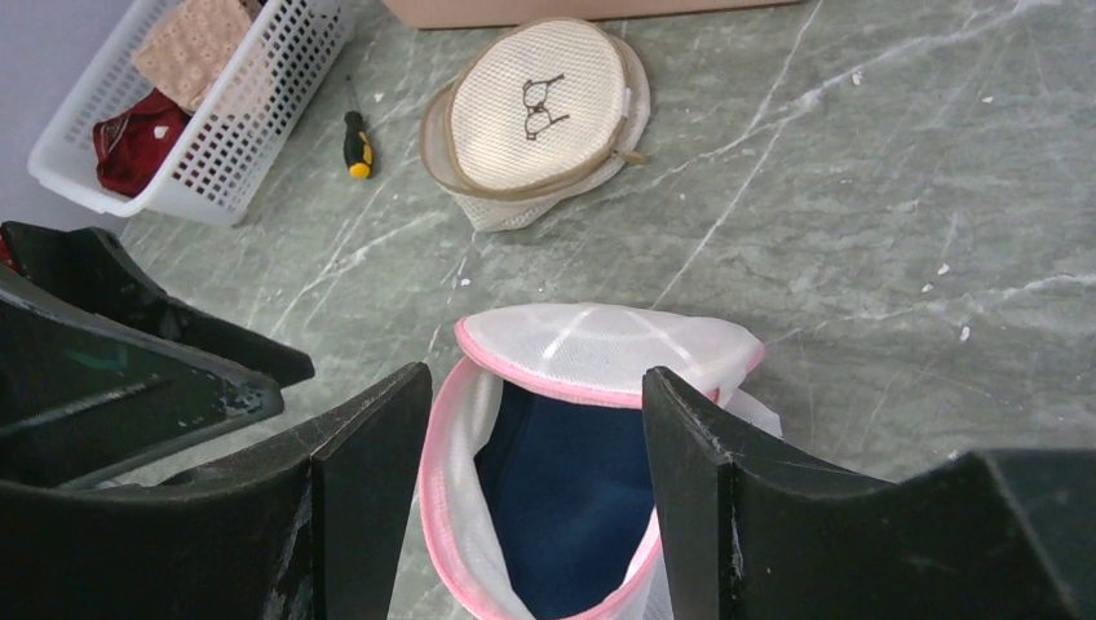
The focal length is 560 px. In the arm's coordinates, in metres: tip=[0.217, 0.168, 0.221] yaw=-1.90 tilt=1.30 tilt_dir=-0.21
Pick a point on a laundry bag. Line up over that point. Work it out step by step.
Laundry bag: pixel (530, 129)
Spot straight below the gripper: (695, 471)
Error right in the picture ≈ -0.099 m
Error up in the picture ≈ 0.263 m
Picture right, in the arm's axes = (cos(yaw), sin(yaw)) = (cos(-1.90), sin(-1.90)) = (-0.323, -0.946)
Picture up, in the arm's axes = (-sin(yaw), cos(yaw)) = (0.946, -0.323)
Move = error right * picture right + error up * picture up = -0.099 * (-0.323, -0.946) + 0.263 * (0.946, -0.323) = (0.281, 0.009) m
Goal = tip + move = (0.217, 0.168) + (0.281, 0.009) = (0.498, 0.177) m
Distance to move = sqrt(0.281^2 + 0.009^2) = 0.281 m
Lined up before moving (within 0.02 m)? 0.281 >= 0.02, so no
